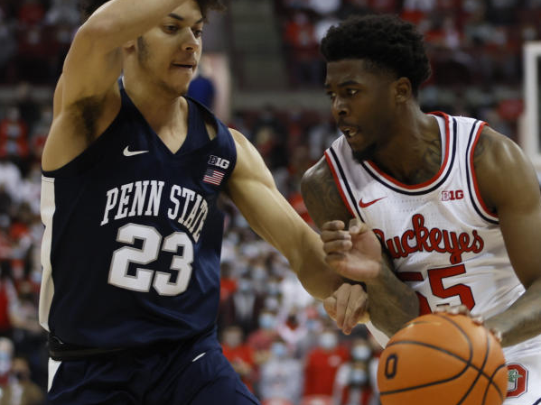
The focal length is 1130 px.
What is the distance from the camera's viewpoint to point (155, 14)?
3559 mm

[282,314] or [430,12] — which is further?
[430,12]

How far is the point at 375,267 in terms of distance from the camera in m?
4.10

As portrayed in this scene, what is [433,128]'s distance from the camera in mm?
4408

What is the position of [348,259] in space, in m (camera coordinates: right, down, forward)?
(0.28, 0.20, 4.02)

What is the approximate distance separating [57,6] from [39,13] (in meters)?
0.38

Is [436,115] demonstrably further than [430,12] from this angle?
No

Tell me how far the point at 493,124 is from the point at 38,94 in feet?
28.1

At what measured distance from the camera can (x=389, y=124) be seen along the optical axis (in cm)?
428

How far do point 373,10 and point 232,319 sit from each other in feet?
32.8

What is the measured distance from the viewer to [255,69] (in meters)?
22.9

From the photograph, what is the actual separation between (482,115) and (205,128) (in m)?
15.8

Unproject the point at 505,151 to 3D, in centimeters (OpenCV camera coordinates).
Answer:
(89, -19, 424)

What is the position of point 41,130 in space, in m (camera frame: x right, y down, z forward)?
(-3.95, -1.25, 19.79)

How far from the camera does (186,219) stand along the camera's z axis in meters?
3.91

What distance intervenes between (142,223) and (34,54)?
61.2 ft

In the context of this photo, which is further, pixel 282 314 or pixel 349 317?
pixel 282 314

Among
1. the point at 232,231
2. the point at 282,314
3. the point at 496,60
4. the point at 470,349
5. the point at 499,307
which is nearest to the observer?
the point at 470,349

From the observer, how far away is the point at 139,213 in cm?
385

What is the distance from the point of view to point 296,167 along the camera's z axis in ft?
62.2

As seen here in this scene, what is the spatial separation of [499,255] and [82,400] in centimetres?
167

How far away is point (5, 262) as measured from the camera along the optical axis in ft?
51.1

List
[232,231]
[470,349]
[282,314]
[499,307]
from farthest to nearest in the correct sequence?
[232,231] → [282,314] → [499,307] → [470,349]
